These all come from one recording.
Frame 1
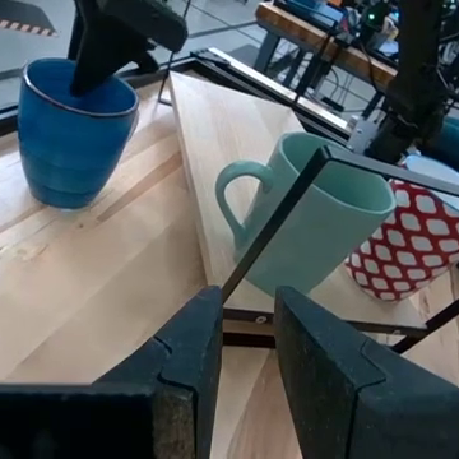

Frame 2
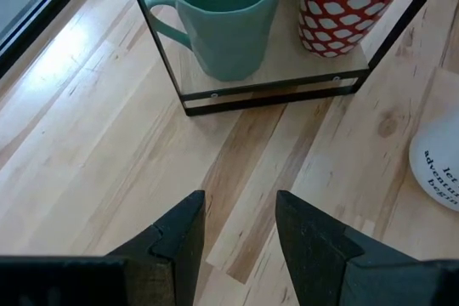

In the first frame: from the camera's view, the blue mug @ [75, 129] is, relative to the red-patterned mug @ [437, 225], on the left.
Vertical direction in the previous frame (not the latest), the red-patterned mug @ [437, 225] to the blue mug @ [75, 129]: up.
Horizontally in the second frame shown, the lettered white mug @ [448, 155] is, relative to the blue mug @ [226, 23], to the right.
